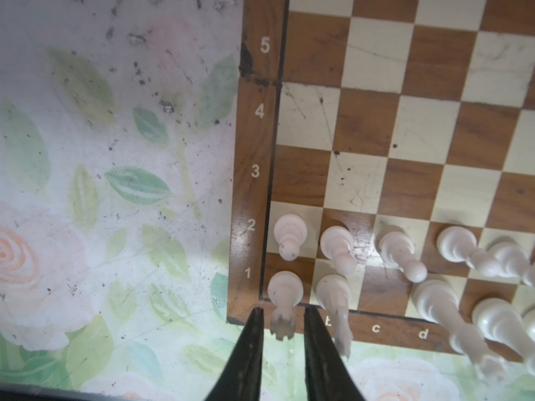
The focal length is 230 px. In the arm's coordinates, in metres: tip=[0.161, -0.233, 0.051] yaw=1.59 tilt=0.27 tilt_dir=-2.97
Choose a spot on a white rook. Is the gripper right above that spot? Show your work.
White rook: pixel (285, 295)
Spot straight below the gripper: (283, 323)
Offset right in the image ≈ 0.001 m
Offset up in the image ≈ 0.004 m
Image right, in the arm's axes = (cos(yaw), sin(yaw)) = (cos(1.59), sin(1.59)) = (-0.019, 1.000)
Image up, in the arm's axes = (-sin(yaw), cos(yaw)) = (-1.000, -0.019)
Move = offset right · image right + offset up · image up = 0.001 · (-0.019, 1.000) + 0.004 · (-1.000, -0.019) = (-0.004, 0.001) m
New position = tip + move = (0.161, -0.233) + (-0.004, 0.001) = (0.157, -0.232) m
Distance to move = √((-0.004)² + 0.001²) = 0.004 m
Lined up (within 0.02 m)? 0.004 < 0.02, so yes
